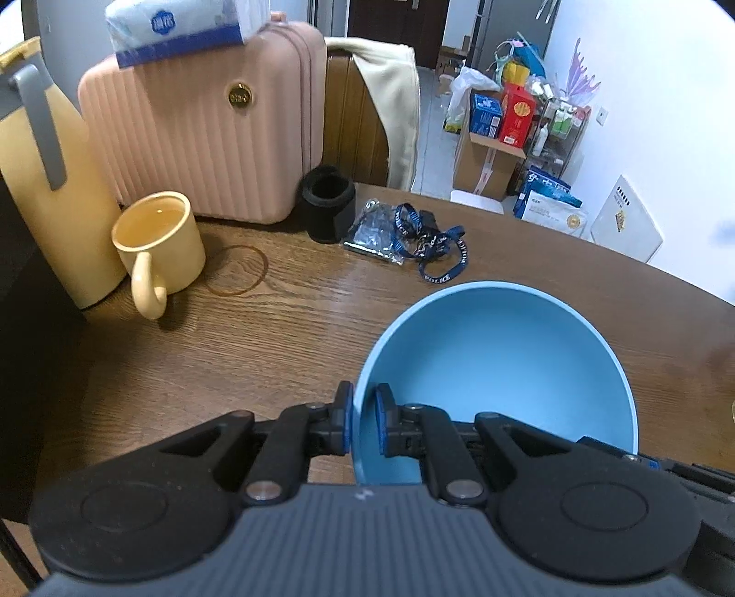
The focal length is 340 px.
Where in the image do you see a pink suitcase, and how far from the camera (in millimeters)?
(201, 137), 302 millimeters

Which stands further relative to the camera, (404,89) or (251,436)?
(404,89)

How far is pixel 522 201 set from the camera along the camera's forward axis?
5.247 feet

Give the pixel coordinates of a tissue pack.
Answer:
[179,25]

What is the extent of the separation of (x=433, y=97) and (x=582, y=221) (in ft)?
7.71

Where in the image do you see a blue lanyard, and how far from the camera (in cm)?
(429, 241), 39.8 cm

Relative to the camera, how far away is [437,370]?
193mm

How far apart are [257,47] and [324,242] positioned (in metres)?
0.24

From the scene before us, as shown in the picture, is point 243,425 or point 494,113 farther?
point 494,113

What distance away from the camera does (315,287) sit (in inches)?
14.36

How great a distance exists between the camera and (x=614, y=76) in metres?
1.04

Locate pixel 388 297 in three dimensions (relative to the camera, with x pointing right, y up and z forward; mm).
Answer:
(23, 9, 365)

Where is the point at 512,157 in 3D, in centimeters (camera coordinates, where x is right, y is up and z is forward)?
(77.1, 78.8, 157.9)

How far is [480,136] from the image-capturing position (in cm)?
154.8

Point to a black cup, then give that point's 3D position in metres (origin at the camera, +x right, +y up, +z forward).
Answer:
(329, 202), at (-0.041, 0.112, 0.358)

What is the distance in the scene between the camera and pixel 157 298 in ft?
1.01

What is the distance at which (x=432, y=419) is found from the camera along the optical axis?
96 mm

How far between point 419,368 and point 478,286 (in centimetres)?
5.5

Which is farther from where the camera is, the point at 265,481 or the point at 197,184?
the point at 197,184

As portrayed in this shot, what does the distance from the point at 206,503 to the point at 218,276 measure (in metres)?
0.35

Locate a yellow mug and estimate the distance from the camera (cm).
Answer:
(158, 241), 28.4 cm

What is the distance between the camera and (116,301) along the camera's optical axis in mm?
328
